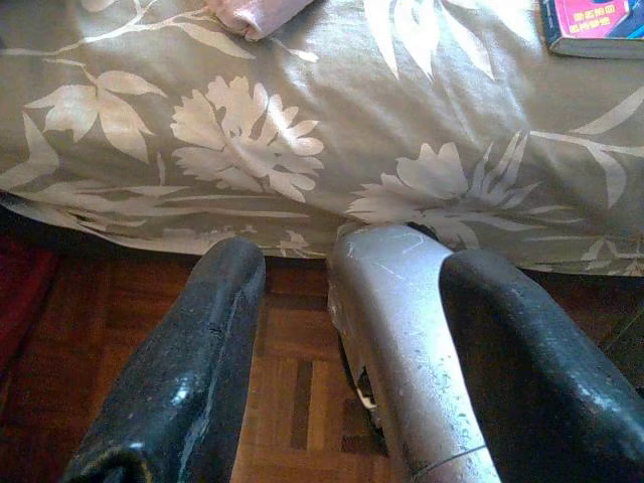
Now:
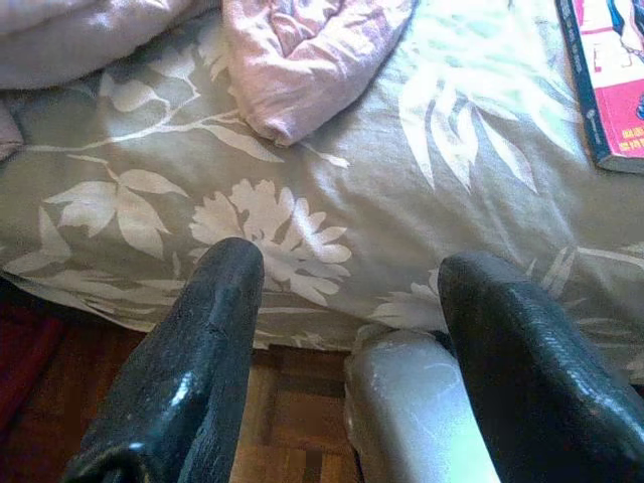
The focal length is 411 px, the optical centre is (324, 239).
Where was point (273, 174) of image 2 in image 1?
[246, 70]
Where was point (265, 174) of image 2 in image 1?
[238, 71]
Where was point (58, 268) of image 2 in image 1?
[48, 180]
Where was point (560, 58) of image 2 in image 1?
out of view
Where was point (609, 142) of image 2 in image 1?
[560, 25]
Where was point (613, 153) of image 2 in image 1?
[563, 35]
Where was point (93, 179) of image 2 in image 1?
[71, 83]
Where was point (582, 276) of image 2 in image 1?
[533, 158]
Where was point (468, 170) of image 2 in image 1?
[430, 59]
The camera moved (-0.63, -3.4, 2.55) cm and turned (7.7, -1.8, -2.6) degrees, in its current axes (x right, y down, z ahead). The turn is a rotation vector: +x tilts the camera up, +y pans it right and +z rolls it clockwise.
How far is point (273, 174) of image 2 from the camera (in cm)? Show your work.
In image 1: (246, 70)
Lens distortion: small
With the camera's turn undone = (246, 70) rotated by (-7.7, 1.8, 2.6) degrees = (269, 129)
Disparity in y = 129 - 174 = -45 px
Pixels from centre = 129 - 239 = -110 px
Depth = (focal length × move down - pixels from centre × move ahead) / disparity = (411 × (-3.4) - (-110) × 2.55) / (-45) = (-1397.4 - (-280.5)) / (-45) = -1116.9 / (-45) = 24.8 cm
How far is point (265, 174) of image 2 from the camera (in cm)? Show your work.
In image 1: (238, 71)
Lens distortion: small
With the camera's turn undone = (238, 71) rotated by (-7.7, 1.8, 2.6) degrees = (261, 130)
Disparity in y = 130 - 174 = -44 px
Pixels from centre = 130 - 239 = -109 px
Depth = (focal length × move down - pixels from centre × move ahead) / disparity = (411 × (-3.4) - (-109) × 2.55) / (-44) = (-1397.4 - (-277.95)) / (-44) = -1119.45 / (-44) = 25.4 cm
